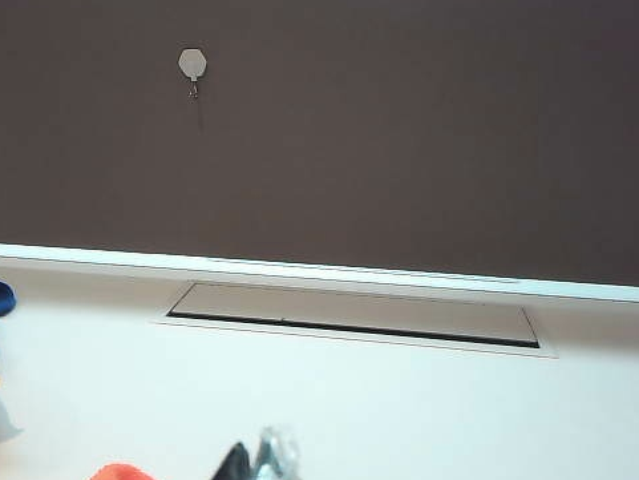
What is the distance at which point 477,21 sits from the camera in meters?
0.61

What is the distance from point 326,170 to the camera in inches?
26.78

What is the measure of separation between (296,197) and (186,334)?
204mm

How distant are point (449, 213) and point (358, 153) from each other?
0.12 meters

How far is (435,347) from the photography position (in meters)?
0.58

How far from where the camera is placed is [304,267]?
75.9cm

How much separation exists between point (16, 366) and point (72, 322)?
8.8cm

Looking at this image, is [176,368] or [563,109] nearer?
[176,368]

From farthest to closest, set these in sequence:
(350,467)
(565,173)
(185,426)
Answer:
(565,173), (185,426), (350,467)

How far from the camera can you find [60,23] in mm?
665

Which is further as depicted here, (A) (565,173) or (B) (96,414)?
(A) (565,173)

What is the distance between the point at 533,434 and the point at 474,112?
335 mm

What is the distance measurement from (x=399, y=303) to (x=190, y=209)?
268mm

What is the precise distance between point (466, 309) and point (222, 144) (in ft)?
1.08

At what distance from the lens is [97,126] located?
0.70 m

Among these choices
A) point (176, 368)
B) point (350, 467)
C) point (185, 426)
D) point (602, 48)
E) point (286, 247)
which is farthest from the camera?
point (286, 247)

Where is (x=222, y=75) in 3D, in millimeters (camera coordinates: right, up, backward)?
(-107, 182, -661)

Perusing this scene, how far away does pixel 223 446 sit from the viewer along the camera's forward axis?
429mm

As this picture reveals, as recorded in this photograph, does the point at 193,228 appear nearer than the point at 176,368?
No

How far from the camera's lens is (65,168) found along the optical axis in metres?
0.72

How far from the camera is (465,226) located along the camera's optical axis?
68.1cm

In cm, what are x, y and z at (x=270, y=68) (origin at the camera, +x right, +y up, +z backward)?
(-5.4, 18.7, -65.2)

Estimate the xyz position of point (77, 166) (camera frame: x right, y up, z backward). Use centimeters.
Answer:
(-28.9, 8.7, -71.7)
